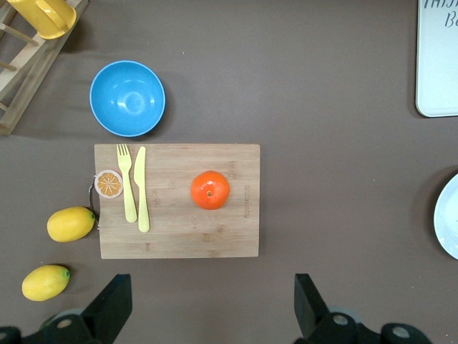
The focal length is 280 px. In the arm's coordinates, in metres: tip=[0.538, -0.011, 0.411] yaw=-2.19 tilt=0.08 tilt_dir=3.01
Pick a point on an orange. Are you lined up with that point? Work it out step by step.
Orange: pixel (210, 189)
Where the gripper would land: (219, 178)
Offset right in the image ≈ -0.016 m
Offset up in the image ≈ -0.017 m
Image right, in the arm's axes = (cos(yaw), sin(yaw)) = (cos(-2.19), sin(-2.19)) = (-0.580, -0.814)
Image up, in the arm's axes = (-sin(yaw), cos(yaw)) = (0.814, -0.580)
Move = offset right · image right + offset up · image up = -0.016 · (-0.580, -0.814) + (-0.017) · (0.814, -0.580) = (-0.005, 0.023) m
Target = tip + move = (0.538, -0.011) + (-0.005, 0.023) = (0.533, 0.012) m
Length of the move = √((-0.005)² + 0.023²) = 0.024 m
Lined up (within 0.02 m)? 0.024 ≥ 0.02, so no
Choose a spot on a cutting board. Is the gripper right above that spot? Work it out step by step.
Cutting board: pixel (184, 231)
Where the gripper would land: (219, 178)
Offset right in the image ≈ -0.074 m
Offset up in the image ≈ -0.114 m
Image right, in the arm's axes = (cos(yaw), sin(yaw)) = (cos(-2.19), sin(-2.19)) = (-0.580, -0.814)
Image up, in the arm's axes = (-sin(yaw), cos(yaw)) = (0.814, -0.580)
Move = offset right · image right + offset up · image up = -0.074 · (-0.580, -0.814) + (-0.114) · (0.814, -0.580) = (-0.050, 0.126) m
Target = tip + move = (0.538, -0.011) + (-0.050, 0.126) = (0.488, 0.115) m
Length of the move = √((-0.050)² + 0.126²) = 0.136 m
Lined up (within 0.02 m)? 0.136 ≥ 0.02, so no
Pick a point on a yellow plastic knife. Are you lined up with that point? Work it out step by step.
Yellow plastic knife: pixel (139, 172)
Where the gripper would land: (219, 178)
Offset right in the image ≈ -0.159 m
Offset up in the image ≈ 0.012 m
Image right, in the arm's axes = (cos(yaw), sin(yaw)) = (cos(-2.19), sin(-2.19)) = (-0.580, -0.814)
Image up, in the arm's axes = (-sin(yaw), cos(yaw)) = (0.814, -0.580)
Move = offset right · image right + offset up · image up = -0.159 · (-0.580, -0.814) + 0.012 · (0.814, -0.580) = (0.102, 0.122) m
Target = tip + move = (0.538, -0.011) + (0.102, 0.122) = (0.640, 0.111) m
Length of the move = √(0.102² + 0.122²) = 0.159 m
Lined up (within 0.02 m)? 0.159 ≥ 0.02, so no
